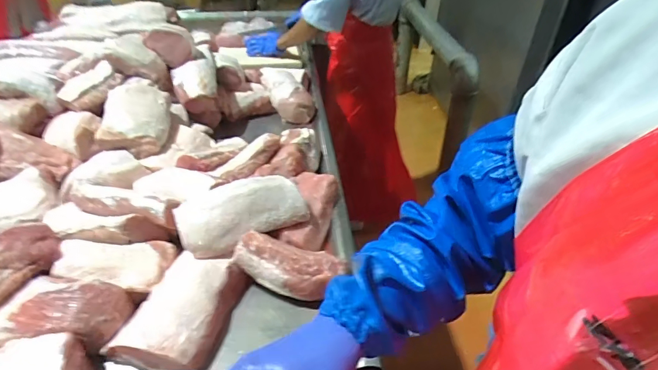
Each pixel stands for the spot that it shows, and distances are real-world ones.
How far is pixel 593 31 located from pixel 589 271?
14.4cm

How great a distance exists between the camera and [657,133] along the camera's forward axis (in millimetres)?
176

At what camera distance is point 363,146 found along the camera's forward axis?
1.664 meters

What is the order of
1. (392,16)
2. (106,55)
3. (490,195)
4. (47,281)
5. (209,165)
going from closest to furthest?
(490,195) → (47,281) → (209,165) → (106,55) → (392,16)

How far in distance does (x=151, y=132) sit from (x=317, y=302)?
50.0 centimetres

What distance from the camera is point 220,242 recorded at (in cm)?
64.0

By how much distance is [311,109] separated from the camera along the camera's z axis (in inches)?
44.02

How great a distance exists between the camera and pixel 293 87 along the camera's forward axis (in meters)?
1.132

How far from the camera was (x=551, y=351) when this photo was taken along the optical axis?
0.645ft

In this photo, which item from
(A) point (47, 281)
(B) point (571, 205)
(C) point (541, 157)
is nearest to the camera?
(B) point (571, 205)

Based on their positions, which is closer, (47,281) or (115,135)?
(47,281)

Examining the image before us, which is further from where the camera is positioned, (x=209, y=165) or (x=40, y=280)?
(x=209, y=165)

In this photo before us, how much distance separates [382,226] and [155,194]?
52.14 inches

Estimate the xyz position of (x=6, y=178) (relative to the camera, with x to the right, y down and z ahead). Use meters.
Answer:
(-0.636, -0.013, 0.803)

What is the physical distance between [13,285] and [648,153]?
0.720m

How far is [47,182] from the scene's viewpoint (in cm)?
77.2

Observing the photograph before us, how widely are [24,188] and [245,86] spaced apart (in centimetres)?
58.5

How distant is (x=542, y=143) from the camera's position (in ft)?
0.836

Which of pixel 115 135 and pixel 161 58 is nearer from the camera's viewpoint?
pixel 115 135

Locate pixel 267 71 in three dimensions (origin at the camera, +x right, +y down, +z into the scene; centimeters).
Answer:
(-18.9, -34.7, 124.6)

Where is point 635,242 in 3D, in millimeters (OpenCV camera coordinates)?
(127, 24, 169)

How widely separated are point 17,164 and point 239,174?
17.53 inches

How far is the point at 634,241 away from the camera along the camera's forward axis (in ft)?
0.556
